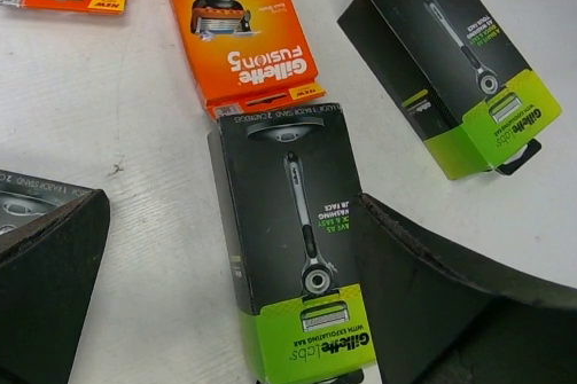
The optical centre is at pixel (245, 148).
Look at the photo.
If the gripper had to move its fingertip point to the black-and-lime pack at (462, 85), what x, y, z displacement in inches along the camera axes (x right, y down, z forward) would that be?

(7.2, -2.7, 8.6)

